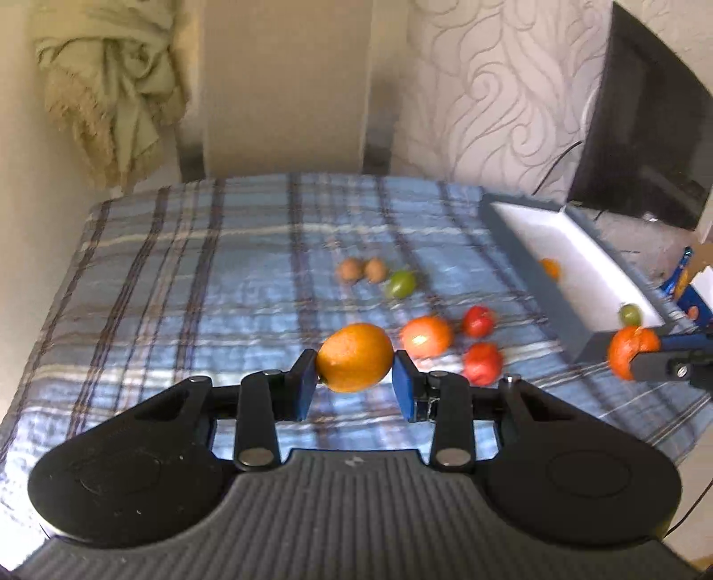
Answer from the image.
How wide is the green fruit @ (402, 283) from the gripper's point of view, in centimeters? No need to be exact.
3 centimeters

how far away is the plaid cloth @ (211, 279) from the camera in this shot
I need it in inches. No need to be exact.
13 inches

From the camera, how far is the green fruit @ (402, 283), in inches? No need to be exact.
12 inches

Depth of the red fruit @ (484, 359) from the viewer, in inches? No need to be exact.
9 inches

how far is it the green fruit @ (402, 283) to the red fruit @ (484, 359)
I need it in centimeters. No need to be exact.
11 centimeters

